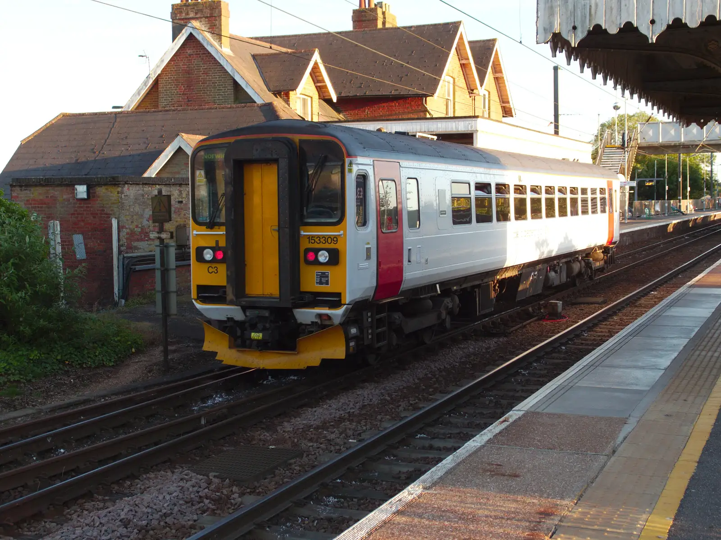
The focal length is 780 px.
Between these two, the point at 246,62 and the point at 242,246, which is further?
the point at 246,62

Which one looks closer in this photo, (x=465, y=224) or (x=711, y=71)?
(x=711, y=71)

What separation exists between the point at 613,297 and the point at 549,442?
1282cm

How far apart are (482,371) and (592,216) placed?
34.7ft

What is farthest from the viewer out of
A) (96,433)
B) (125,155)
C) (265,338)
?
(125,155)

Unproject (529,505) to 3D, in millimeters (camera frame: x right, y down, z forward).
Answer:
(1160, 1617, 5363)

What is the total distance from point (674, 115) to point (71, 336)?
419 inches

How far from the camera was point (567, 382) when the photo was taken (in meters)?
9.09

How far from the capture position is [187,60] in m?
29.7

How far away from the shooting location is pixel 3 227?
36.5 ft

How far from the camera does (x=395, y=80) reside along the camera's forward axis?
104 ft

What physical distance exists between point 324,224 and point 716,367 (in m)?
5.14

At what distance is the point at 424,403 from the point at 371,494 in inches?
120

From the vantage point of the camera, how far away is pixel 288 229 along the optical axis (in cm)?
935

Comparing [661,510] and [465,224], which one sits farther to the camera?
[465,224]

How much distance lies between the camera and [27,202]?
17.0m

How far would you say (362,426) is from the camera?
8.31 metres

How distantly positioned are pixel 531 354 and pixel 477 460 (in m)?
5.58

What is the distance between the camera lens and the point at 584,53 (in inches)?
366

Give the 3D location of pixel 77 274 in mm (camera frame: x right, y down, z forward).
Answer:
(-4187, 63, 11586)

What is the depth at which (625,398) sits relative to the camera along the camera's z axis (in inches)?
325

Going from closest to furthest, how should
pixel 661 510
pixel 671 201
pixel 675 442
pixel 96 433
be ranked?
pixel 661 510, pixel 675 442, pixel 96 433, pixel 671 201

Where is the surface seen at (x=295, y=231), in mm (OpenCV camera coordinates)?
(-788, -461, 9469)
